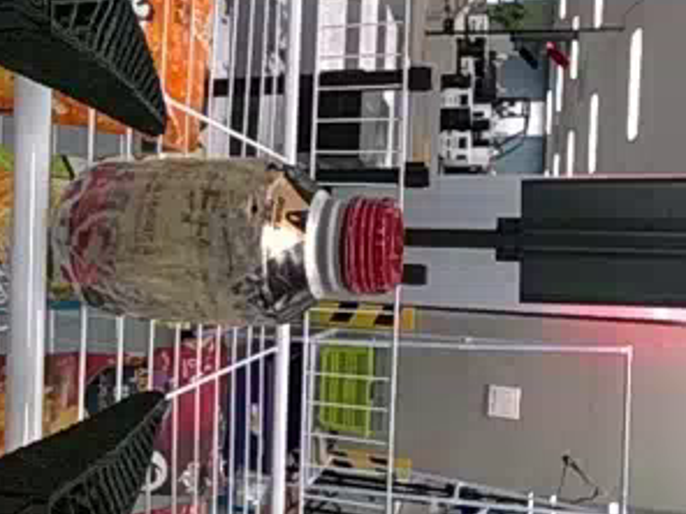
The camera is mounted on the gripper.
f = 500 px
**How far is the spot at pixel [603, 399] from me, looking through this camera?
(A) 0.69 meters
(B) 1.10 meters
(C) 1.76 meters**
(C)

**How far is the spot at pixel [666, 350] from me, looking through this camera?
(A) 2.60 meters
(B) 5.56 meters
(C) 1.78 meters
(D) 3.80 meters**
(C)

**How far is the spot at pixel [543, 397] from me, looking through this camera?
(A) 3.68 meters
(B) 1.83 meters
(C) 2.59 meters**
(B)

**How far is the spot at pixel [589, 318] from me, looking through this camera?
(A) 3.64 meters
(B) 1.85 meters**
(B)

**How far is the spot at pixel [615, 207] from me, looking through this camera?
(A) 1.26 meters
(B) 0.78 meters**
(A)

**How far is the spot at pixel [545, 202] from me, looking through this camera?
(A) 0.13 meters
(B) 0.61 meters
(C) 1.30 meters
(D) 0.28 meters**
(C)

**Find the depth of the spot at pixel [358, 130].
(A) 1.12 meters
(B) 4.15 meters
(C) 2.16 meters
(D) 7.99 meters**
(C)

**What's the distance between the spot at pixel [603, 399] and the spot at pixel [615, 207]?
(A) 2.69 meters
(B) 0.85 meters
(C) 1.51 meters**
(B)

